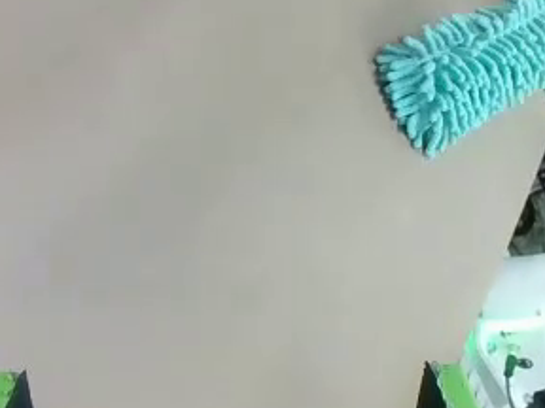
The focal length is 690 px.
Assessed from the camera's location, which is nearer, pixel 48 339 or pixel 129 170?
pixel 48 339

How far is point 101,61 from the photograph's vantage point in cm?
32.7

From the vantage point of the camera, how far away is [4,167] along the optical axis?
273mm

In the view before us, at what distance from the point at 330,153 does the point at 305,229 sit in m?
0.07

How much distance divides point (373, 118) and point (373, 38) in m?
0.08

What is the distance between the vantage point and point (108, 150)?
31.7cm

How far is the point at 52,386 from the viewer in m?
0.26

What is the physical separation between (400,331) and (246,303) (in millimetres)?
154

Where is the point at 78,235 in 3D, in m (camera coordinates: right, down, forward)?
(-0.085, 0.014, 0.294)

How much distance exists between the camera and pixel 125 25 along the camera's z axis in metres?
0.35

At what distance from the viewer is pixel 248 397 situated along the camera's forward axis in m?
0.35

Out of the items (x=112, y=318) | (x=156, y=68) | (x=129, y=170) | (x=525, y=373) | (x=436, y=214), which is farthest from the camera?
(x=525, y=373)

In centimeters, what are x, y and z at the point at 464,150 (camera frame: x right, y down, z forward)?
(18.3, -5.1, 63.6)

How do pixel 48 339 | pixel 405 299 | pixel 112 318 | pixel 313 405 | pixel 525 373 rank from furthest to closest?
pixel 525 373 → pixel 405 299 → pixel 313 405 → pixel 112 318 → pixel 48 339

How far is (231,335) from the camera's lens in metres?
0.35

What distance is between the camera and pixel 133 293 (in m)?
0.31

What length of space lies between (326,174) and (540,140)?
19.59 inches

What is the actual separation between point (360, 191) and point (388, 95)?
10.8 centimetres

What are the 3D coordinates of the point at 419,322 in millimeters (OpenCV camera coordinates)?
(109, 87, 495)

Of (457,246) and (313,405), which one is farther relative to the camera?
(457,246)

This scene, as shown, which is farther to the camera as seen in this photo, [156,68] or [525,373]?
[525,373]

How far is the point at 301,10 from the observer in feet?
1.57

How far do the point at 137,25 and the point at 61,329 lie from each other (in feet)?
0.55
